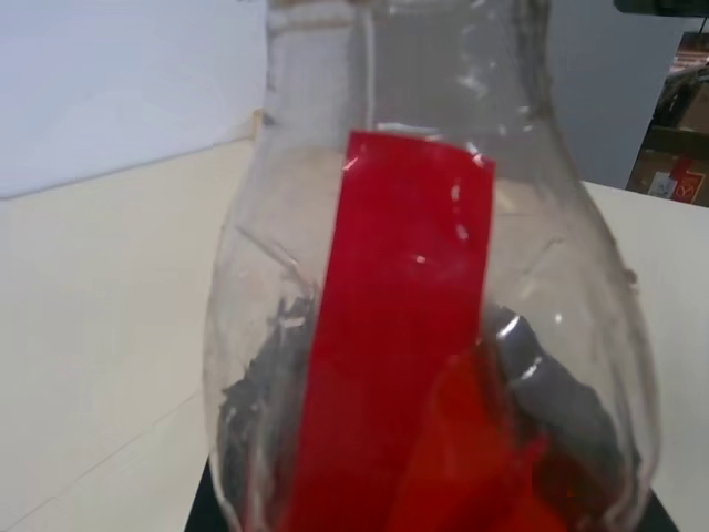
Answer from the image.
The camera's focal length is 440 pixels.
**Need the closer of pixel column 49, row 451 and pixel column 113, row 386 to the camera.**
pixel column 49, row 451

**Measure pixel column 49, row 451 to pixel column 243, row 118, straight line. I need it in cm. Round it. Leave out the unit.**
58

**what is distance of pixel column 72, row 476 to the camera
I need it in cm. Round it. Leave out the unit.**
20

**Please identify which of pixel column 243, row 118 and pixel column 391, row 497 is nearest the camera.**
pixel column 391, row 497

